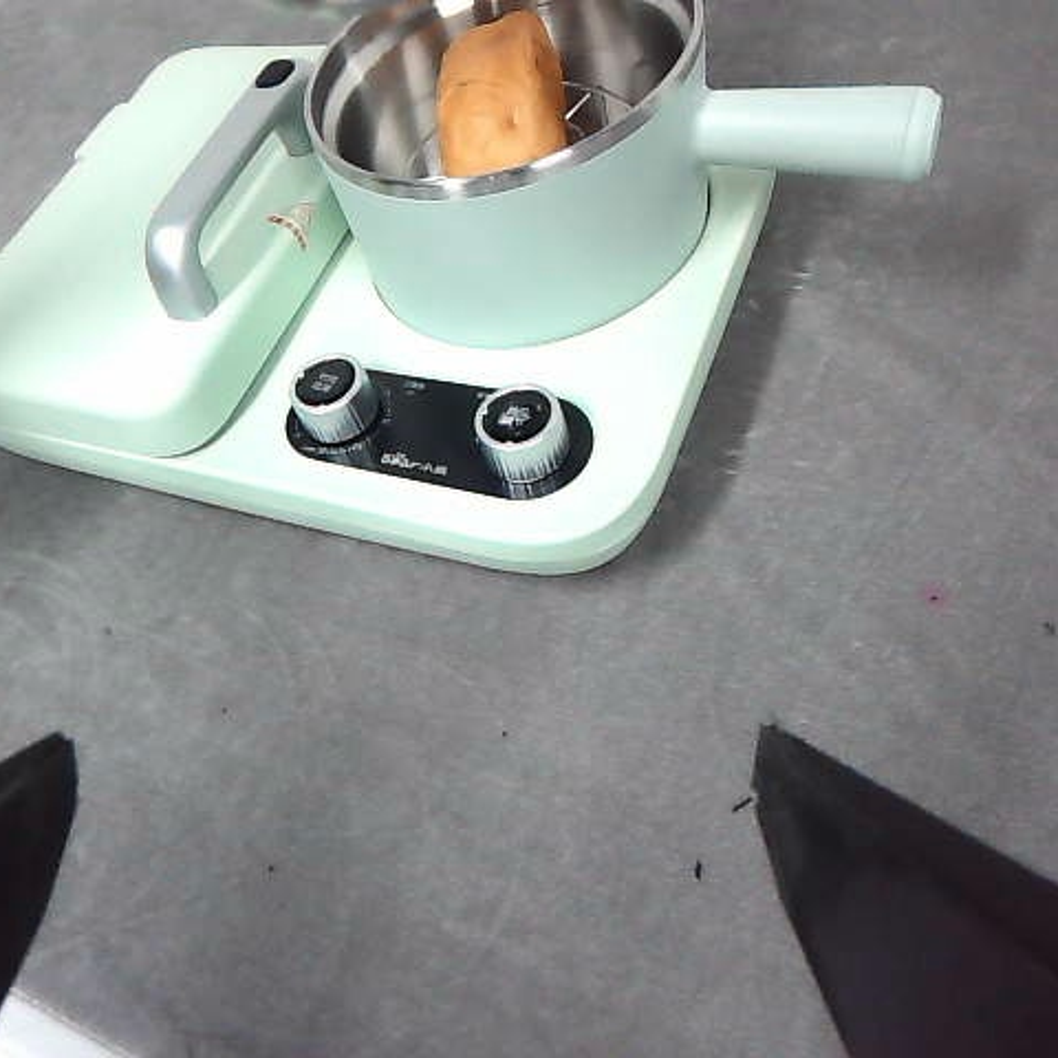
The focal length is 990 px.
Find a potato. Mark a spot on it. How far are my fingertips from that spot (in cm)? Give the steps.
Where the fingertips would meet: pixel (422, 764), depth ≈ 12.3 cm
Potato: pixel (501, 95), depth ≈ 38.3 cm
Ahead = object depth - fingertip depth = 38.3 - 12.3 = 26.0 cm
Right of the fingertips ≈ 3.2 cm
Down from the fingertips ≈ -19.5 cm
Straight-line distance = √(ahead² + right² + down²) = √(26.0² + 3.2² + (-19.5)²) = 32.7 cm
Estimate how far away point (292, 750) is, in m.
0.400
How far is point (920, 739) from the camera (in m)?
0.337
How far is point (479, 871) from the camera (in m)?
0.352
